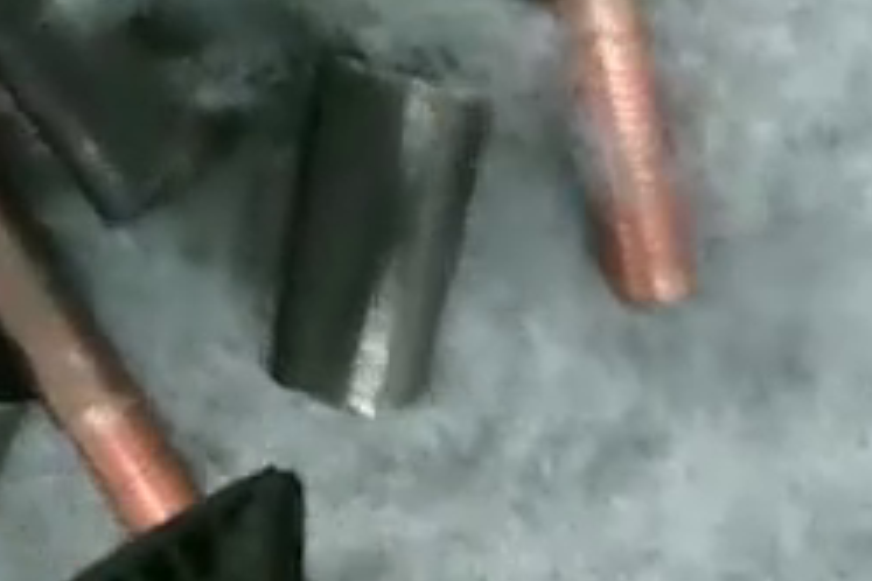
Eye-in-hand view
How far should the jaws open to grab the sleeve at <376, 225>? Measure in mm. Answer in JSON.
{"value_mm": 18}
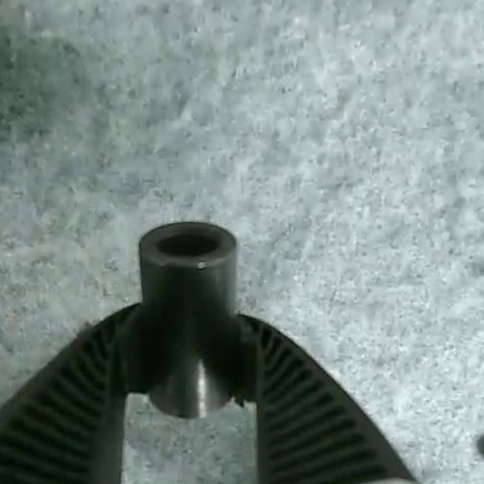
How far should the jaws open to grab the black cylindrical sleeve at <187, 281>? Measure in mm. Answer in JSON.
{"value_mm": 22}
